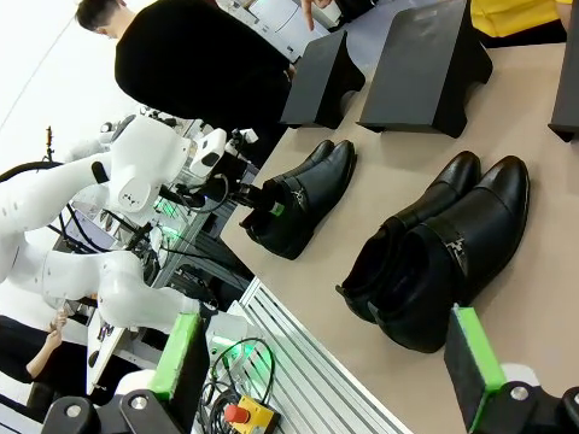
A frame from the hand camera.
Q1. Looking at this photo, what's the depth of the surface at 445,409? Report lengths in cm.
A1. 43.3 cm

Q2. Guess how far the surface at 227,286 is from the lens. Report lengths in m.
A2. 2.519 m

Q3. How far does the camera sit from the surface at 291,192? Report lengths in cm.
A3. 83.5 cm

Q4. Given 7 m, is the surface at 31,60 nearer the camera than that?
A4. yes

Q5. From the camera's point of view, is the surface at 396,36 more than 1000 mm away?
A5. no

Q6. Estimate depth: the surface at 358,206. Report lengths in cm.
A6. 78.0 cm

